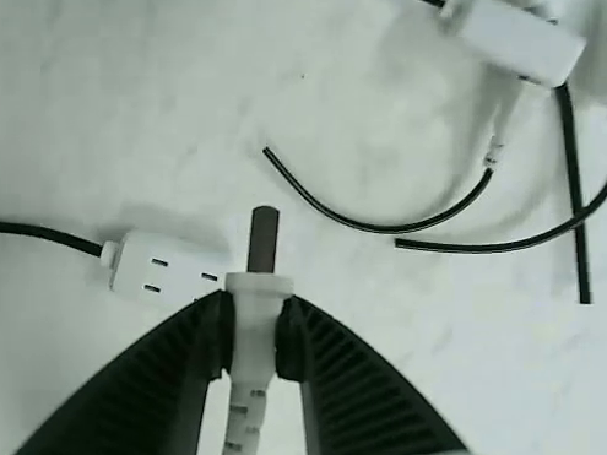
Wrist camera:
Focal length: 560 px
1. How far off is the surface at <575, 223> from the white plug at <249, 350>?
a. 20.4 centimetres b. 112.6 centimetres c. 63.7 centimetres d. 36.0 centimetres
a.
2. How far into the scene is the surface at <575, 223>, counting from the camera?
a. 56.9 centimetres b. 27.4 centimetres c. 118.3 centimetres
b.
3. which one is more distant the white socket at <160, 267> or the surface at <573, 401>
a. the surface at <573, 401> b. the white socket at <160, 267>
a.
